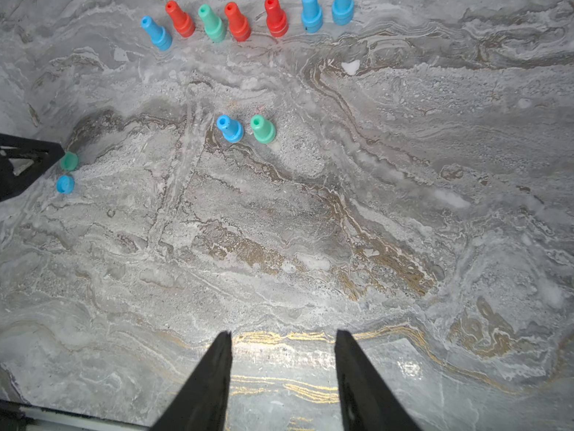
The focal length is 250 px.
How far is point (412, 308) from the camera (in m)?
0.250
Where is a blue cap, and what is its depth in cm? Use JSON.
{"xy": [228, 125], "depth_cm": 29.0}
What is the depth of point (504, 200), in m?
0.243
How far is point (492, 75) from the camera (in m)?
0.260
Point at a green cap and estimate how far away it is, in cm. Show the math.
Location: (263, 128)
Endpoints: (256, 115), (270, 142)
Size in pixels = sqrt((270 - 256)^2 + (142 - 115)^2) = 30 px
Physical size: about 3.4 cm
Distance from the camera = focal length * physical size / size in pixels = 250 * 3.4 / 30 = 28.3 cm
